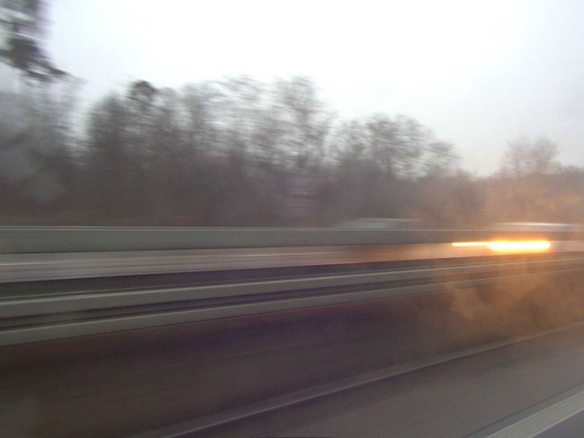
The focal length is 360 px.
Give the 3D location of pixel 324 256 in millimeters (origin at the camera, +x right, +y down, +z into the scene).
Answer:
(431, 476, 4796)

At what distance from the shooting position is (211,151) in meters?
30.4

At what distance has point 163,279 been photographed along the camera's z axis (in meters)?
3.47

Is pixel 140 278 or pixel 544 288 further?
pixel 544 288

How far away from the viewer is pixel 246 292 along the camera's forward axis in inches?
141

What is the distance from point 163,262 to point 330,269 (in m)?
2.03

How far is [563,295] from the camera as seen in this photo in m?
5.80

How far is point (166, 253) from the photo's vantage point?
10.8 ft

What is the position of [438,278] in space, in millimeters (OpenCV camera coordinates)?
(2085, 815, 5068)

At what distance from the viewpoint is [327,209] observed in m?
37.4

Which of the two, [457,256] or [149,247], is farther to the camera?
[457,256]

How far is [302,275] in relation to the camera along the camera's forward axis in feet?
13.5

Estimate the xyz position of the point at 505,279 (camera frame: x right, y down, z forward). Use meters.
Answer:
(3.49, 0.95, 5.81)

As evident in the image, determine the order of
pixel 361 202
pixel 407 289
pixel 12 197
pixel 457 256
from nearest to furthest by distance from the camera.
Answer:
1. pixel 12 197
2. pixel 407 289
3. pixel 457 256
4. pixel 361 202

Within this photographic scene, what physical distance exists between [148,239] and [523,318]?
185 inches

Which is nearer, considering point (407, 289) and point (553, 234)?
point (407, 289)

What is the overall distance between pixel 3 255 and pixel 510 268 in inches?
263

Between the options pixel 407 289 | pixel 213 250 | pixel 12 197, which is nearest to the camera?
pixel 12 197

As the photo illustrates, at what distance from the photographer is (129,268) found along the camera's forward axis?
3175 mm

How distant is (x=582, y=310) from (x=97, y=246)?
6586 mm

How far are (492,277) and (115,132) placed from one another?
5.48 metres

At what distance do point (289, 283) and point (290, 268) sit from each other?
658 millimetres

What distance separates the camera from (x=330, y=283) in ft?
13.3
